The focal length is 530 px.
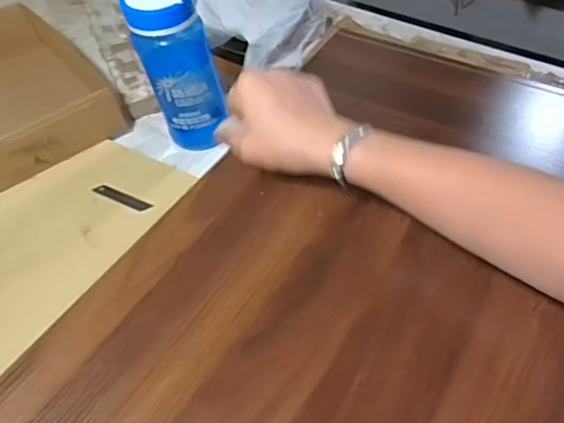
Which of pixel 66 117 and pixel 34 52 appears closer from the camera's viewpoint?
pixel 66 117

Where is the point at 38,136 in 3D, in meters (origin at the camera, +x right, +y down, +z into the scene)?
(-0.343, -0.116, 0.876)

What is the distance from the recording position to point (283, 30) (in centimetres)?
97.6

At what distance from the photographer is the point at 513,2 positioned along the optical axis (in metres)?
1.721

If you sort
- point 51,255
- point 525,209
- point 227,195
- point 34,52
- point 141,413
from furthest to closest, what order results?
point 34,52
point 51,255
point 227,195
point 141,413
point 525,209

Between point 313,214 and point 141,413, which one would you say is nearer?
point 141,413

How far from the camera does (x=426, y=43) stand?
1047mm

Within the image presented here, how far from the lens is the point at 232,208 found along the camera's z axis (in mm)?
456

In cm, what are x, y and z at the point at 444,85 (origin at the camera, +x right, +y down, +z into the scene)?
(31.9, -24.8, 98.1)

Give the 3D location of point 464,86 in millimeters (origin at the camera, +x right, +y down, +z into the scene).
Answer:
(353, -242, 957)

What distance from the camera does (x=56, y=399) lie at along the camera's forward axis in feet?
1.253

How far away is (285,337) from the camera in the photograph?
1.229ft

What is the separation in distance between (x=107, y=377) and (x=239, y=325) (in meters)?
0.086

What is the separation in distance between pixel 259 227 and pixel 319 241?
0.053 m

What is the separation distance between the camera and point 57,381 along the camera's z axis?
0.390 m

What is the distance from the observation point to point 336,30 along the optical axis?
108.2cm

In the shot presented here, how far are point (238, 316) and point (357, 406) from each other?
0.105 meters

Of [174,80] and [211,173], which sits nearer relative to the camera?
[211,173]

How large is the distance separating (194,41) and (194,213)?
1.449 ft

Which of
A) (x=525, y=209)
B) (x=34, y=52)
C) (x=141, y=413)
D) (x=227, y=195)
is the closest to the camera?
(x=525, y=209)

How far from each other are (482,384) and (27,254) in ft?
2.234

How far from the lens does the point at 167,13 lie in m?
0.748

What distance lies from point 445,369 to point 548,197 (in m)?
0.133
